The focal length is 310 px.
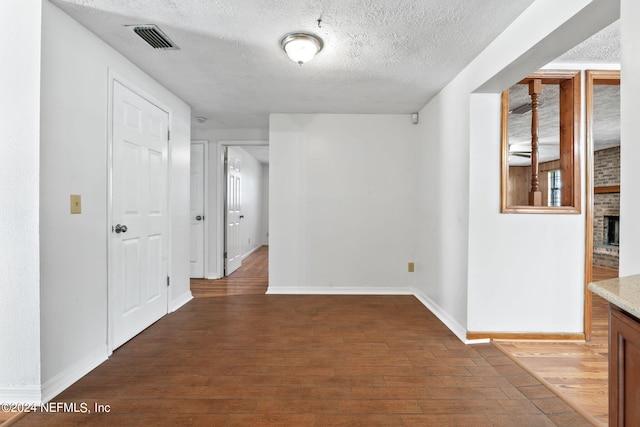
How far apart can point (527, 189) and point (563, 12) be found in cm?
954

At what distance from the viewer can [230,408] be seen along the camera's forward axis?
1630 millimetres

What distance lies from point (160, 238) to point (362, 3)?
8.33ft

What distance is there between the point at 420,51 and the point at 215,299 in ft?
10.5

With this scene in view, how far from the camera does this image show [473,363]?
2.11 m

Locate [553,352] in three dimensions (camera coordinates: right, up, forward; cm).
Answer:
(172, -103, 227)

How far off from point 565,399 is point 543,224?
126 cm

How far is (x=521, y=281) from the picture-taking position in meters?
2.44

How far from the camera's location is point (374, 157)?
377 centimetres

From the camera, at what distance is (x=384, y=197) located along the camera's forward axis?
378 cm

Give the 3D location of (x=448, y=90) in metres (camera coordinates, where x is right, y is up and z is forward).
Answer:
(1.20, 1.15, 2.86)

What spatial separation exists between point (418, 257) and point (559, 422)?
218 centimetres

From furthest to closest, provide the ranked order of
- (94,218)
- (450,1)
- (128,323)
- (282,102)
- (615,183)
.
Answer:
1. (615,183)
2. (282,102)
3. (128,323)
4. (94,218)
5. (450,1)

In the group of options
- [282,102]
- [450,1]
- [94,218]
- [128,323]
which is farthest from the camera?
[282,102]

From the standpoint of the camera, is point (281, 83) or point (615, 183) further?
point (615, 183)

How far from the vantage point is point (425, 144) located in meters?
3.47

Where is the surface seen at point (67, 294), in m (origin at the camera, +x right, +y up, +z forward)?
(-1.50, -0.48, 1.82)

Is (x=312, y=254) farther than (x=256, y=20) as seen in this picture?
Yes

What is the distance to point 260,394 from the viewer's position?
68.9 inches

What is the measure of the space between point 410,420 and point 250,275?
3.57 metres

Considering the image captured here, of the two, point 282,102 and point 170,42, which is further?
point 282,102

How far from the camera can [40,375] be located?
1.65 m

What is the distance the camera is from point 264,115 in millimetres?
3832
